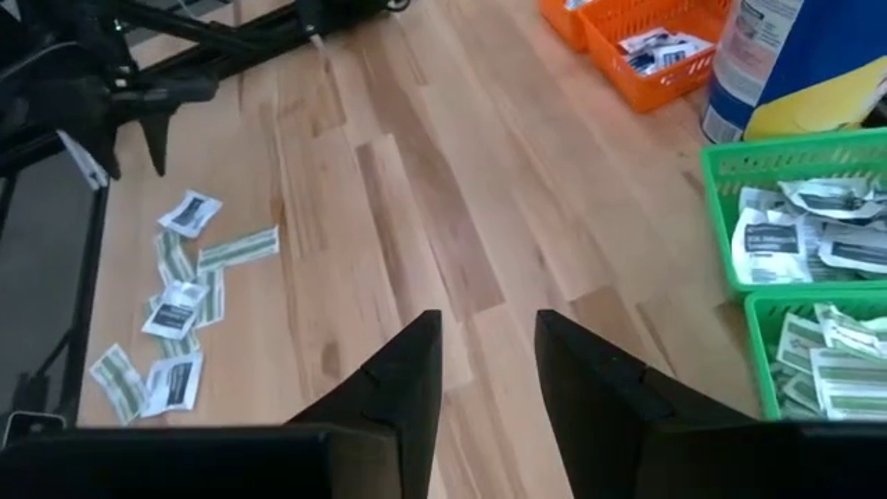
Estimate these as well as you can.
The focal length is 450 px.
Lining the jaws up with the green bin at (841, 153) requires a translation of 26.1 centimeters to the right and 1.0 centimeters up.
The thin white packet at (768, 244) is located 26.8 centimeters from the end effector's fingertips.
In the pointing direction, the distance still to close between the jaws and the green bin at (841, 153) is 21.7 centimeters.
